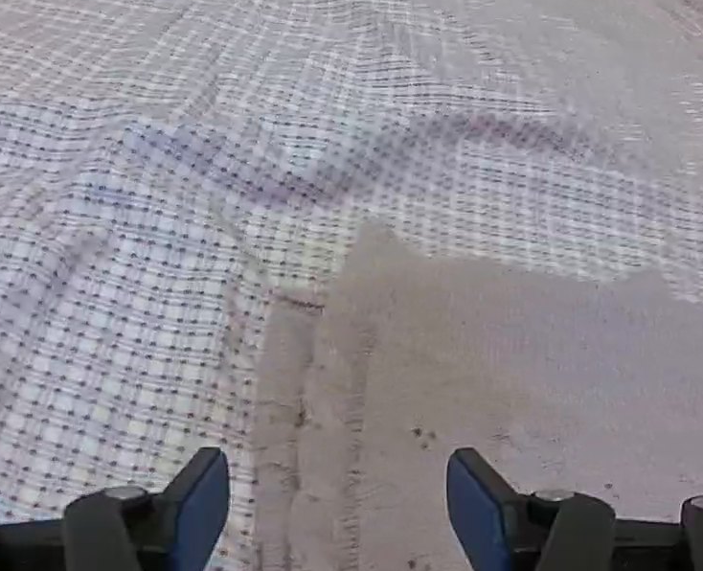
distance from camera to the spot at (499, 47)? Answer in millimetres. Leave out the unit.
502
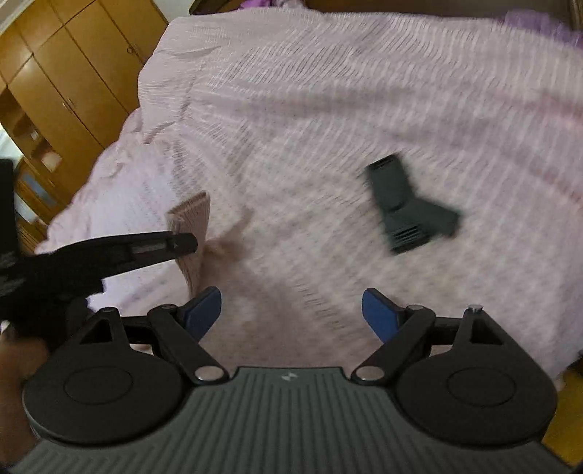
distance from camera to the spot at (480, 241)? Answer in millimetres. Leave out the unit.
152
